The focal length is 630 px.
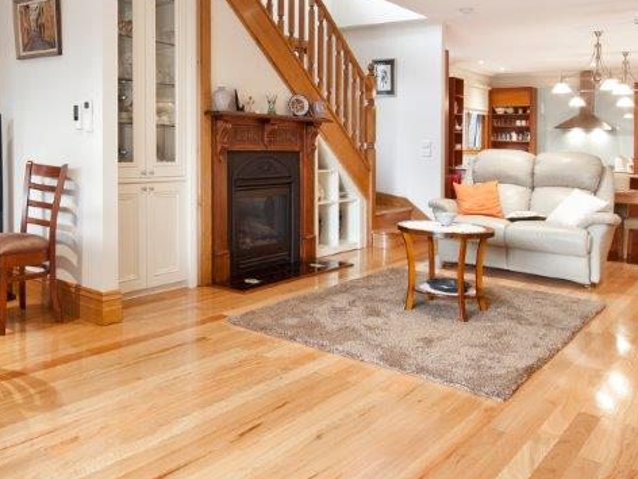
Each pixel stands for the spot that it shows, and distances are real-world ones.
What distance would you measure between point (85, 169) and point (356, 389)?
7.00 feet

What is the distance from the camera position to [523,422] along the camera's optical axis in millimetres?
2783

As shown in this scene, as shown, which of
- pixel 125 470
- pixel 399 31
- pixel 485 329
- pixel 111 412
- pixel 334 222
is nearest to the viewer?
pixel 125 470

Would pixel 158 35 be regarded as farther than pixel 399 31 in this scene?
No

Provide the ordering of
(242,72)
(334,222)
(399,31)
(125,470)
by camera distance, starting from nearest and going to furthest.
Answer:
(125,470)
(242,72)
(334,222)
(399,31)

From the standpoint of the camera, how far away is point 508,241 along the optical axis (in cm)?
556

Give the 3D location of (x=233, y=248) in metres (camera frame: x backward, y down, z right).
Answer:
(-5.12, 0.05, -0.71)

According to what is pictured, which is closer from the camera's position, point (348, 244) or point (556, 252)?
point (556, 252)

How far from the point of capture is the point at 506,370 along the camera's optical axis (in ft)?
10.9

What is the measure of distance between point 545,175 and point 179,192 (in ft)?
11.4

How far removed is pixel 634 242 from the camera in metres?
6.72

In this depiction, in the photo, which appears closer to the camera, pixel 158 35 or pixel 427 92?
pixel 158 35

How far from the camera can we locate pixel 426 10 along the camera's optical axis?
21.9ft

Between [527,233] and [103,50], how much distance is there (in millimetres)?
3682

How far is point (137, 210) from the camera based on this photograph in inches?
174

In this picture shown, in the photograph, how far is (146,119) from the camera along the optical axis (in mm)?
4342

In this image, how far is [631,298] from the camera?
16.4ft

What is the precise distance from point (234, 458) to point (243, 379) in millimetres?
727

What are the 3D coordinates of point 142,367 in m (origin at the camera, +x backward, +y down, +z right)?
(-3.20, 0.62, -0.89)

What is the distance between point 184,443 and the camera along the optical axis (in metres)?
2.47

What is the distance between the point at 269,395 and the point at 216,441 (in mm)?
470

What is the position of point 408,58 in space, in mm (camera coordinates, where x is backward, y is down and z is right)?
(-7686, -2279, 1107)

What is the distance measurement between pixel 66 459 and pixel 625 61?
25.2 ft
